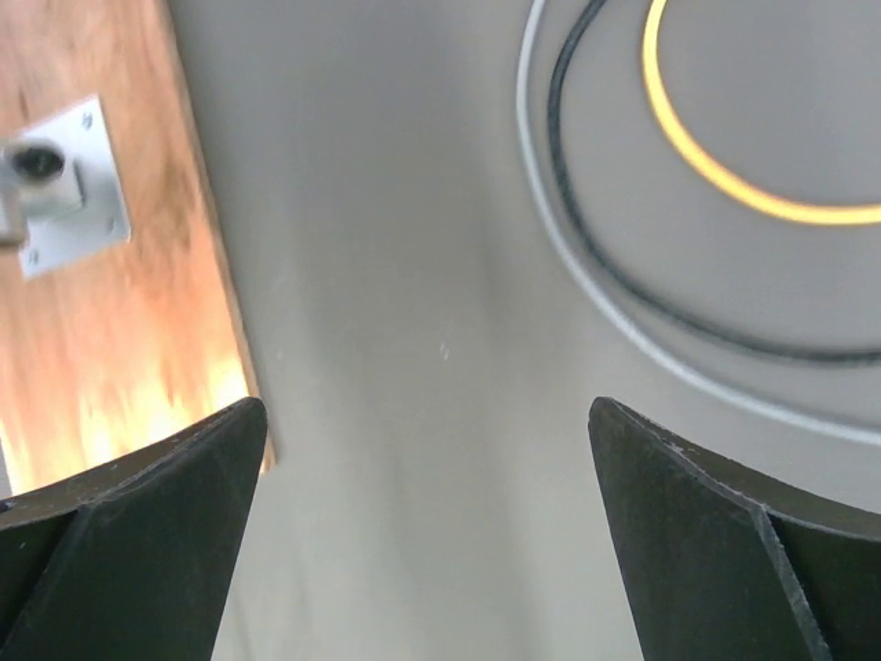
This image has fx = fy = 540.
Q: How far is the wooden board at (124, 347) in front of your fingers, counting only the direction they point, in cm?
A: 15.0 cm
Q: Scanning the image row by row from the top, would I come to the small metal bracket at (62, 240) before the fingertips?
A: Yes
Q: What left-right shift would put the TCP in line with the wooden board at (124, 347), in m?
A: Left: 0.213 m
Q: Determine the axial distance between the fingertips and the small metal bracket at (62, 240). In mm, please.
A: 213 mm
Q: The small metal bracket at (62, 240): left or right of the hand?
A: Left
